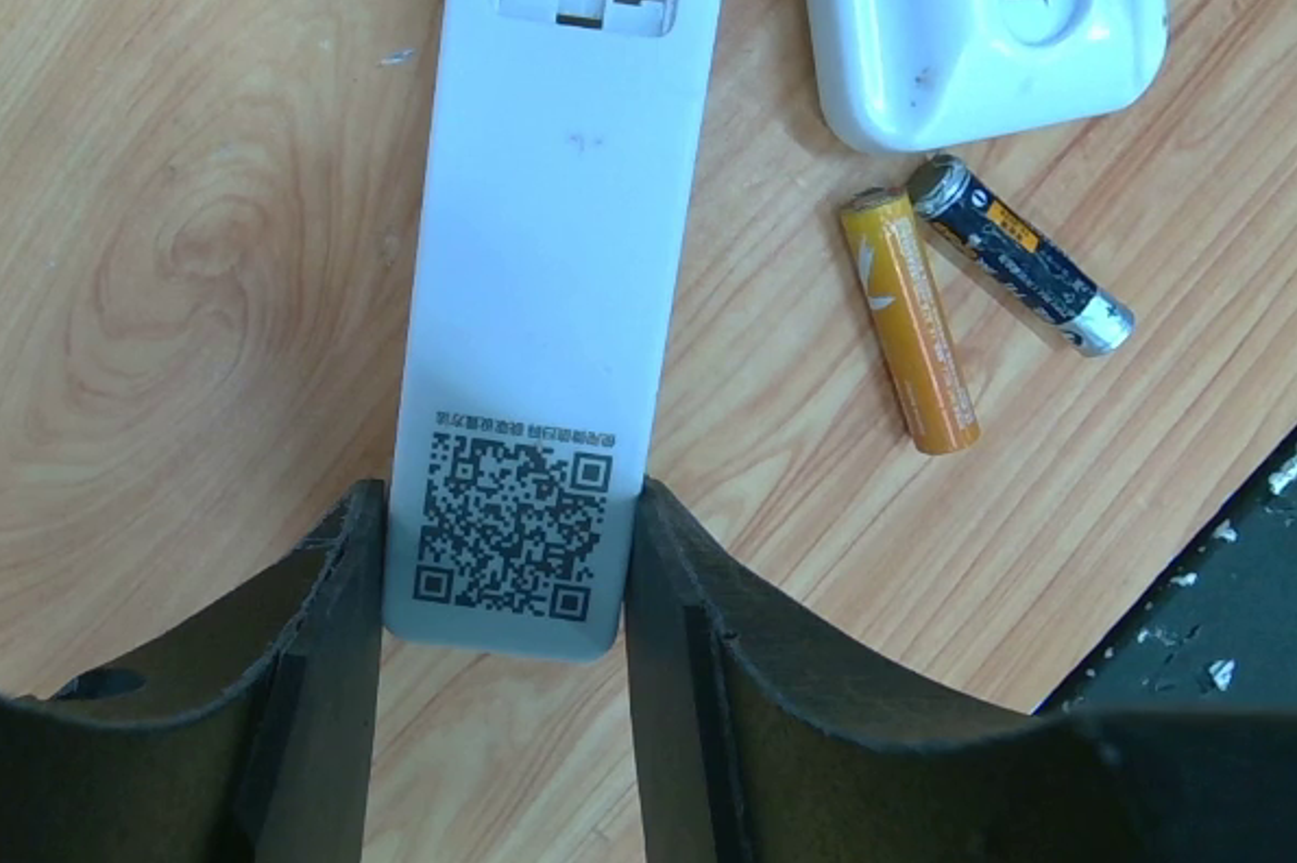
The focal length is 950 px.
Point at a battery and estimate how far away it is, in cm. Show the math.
Position in the image: (964, 210)
Endpoints: (918, 168), (1119, 345)
Size in pixels = √((1119 - 918)² + (345 - 168)²) = 268 px
True size ≈ 4.4 cm
Distance from the camera = focal length × true size / size in pixels = 950 × 4.4 / 268 = 15.6 cm
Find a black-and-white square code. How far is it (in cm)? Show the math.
Position in the image: (515, 500)
Endpoints: (426, 515), (599, 536)
Size in pixels = √((599 - 426)² + (536 - 515)²) = 174 px
True size ≈ 2.4 cm
Distance from the camera = focal length × true size / size in pixels = 950 × 2.4 / 174 = 13.1 cm
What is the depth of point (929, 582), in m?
0.166
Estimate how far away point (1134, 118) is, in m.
0.152
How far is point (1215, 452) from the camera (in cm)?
16.6
